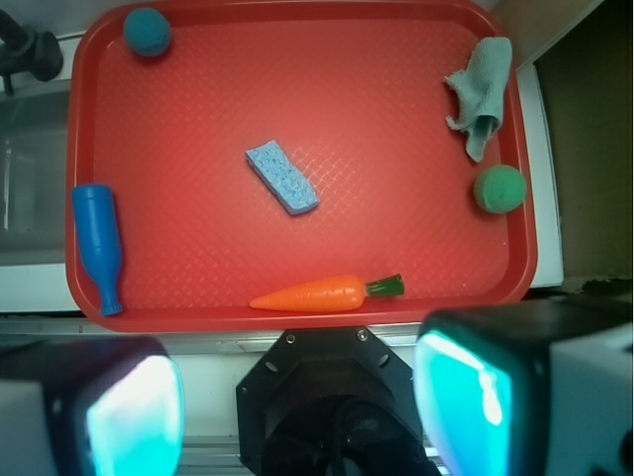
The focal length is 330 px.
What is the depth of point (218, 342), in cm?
28.0
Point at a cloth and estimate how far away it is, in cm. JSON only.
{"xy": [482, 90], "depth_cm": 27.0}
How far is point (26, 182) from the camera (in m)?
0.29
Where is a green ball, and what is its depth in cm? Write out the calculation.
Position in the image: (498, 188)
Endpoints: (474, 189), (526, 189)
Size in the image = 526 - 474 = 52 px
Actual size ≈ 4.2 cm
Distance = focal length · actual size / size in the image = 330 · 4.2 / 52 = 26.7 cm
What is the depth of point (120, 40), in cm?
29.6
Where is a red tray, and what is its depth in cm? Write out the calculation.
Position in the image: (296, 59)
Endpoints: (67, 166), (529, 166)
Size in the image = 529 - 67 = 462 px
Actual size ≈ 40.5 cm
Distance = focal length · actual size / size in the image = 330 · 40.5 / 462 = 28.9 cm
